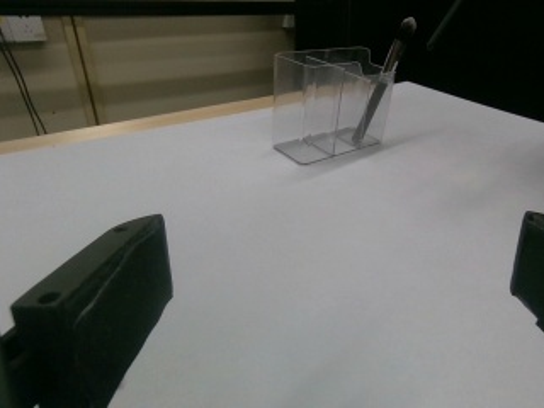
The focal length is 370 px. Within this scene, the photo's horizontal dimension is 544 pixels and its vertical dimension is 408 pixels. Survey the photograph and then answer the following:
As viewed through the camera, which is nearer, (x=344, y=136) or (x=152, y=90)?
(x=344, y=136)

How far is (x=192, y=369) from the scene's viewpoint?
0.188 m

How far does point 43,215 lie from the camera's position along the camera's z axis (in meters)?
0.296

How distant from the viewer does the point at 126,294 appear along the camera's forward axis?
7.4cm

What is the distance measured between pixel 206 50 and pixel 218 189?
144.1cm

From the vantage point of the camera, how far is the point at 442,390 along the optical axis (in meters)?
0.177

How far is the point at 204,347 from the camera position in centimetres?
19.8

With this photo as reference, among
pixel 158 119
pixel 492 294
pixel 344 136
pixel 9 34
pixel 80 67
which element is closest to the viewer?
pixel 492 294

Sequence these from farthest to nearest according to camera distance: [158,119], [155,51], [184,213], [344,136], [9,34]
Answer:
1. [155,51]
2. [9,34]
3. [158,119]
4. [344,136]
5. [184,213]

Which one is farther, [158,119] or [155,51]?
[155,51]

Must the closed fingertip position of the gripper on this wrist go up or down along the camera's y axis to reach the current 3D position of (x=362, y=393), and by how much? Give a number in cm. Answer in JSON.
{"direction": "down", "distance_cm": 8.5}

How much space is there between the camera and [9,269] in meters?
0.247

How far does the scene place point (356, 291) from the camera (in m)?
0.233

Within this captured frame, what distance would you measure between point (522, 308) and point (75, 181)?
0.365 m

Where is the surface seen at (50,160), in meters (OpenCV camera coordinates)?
(-0.212, -0.042, 0.372)

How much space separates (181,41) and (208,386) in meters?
1.574

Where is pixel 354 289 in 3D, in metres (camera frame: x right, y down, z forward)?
(0.054, 0.056, 0.235)

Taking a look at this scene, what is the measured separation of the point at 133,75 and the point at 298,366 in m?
1.514

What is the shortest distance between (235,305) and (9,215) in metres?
0.197

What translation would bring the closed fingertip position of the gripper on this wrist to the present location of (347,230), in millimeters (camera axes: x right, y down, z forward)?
(40, 13, 176)

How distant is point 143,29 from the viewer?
142.4 centimetres

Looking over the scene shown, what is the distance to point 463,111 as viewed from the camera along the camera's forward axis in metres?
0.556

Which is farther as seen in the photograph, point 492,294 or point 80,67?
point 80,67

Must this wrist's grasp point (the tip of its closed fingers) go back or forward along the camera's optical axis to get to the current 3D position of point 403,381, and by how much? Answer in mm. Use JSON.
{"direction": "forward", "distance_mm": 69}

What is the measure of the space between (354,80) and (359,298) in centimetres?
22.9

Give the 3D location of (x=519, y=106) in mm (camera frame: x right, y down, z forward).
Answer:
(633, -251, 887)

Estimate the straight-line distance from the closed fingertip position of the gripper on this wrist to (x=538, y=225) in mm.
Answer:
53
